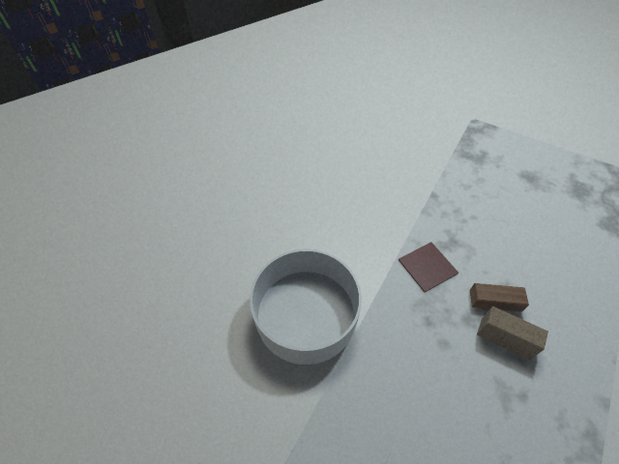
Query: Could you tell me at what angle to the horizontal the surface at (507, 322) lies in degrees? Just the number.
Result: 0
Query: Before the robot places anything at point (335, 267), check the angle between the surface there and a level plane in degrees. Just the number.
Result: 89
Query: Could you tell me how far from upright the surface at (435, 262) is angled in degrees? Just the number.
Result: 90
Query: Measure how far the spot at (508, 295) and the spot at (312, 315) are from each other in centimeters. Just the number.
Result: 20
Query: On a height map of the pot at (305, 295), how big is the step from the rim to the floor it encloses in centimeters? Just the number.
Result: 4
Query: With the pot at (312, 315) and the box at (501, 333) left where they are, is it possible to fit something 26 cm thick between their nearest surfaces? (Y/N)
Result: N.
